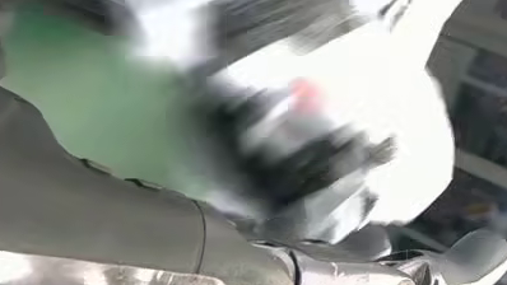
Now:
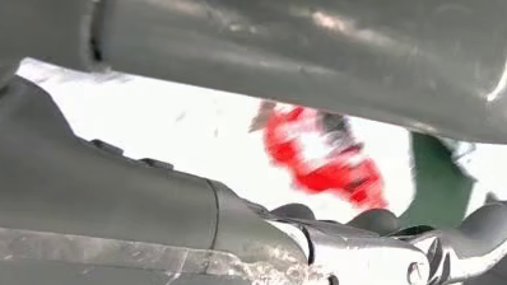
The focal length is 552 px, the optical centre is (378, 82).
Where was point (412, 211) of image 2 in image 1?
hidden
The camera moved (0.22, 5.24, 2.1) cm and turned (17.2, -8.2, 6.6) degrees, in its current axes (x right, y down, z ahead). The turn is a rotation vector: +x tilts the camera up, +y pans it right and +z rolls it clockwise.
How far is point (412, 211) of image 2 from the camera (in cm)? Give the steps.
Match in image 1: hidden, so can't triangulate
Depth by eye ≈ 53.0 cm
